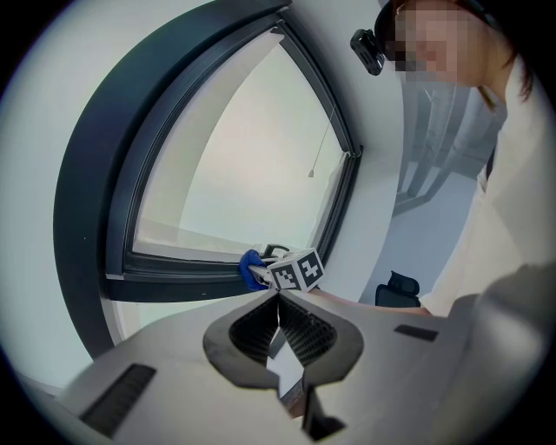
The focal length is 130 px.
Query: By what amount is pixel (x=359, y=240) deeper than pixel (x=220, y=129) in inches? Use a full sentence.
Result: The distance from the camera to pixel (x=359, y=240) exceeds that to pixel (x=220, y=129) by 16.0 inches.
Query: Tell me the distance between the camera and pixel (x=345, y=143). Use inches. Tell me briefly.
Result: The depth of pixel (x=345, y=143) is 25.6 inches.
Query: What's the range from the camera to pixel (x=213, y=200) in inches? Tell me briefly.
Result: Pixel (x=213, y=200) lies at roughly 12.0 inches from the camera.
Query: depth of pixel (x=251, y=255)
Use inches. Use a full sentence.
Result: The distance from the camera to pixel (x=251, y=255) comes out to 13.8 inches.
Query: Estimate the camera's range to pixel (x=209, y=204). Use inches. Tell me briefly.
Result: In camera coordinates, pixel (x=209, y=204) has a depth of 11.9 inches.
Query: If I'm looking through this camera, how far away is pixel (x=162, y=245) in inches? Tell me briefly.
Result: The camera is separated from pixel (x=162, y=245) by 9.2 inches.
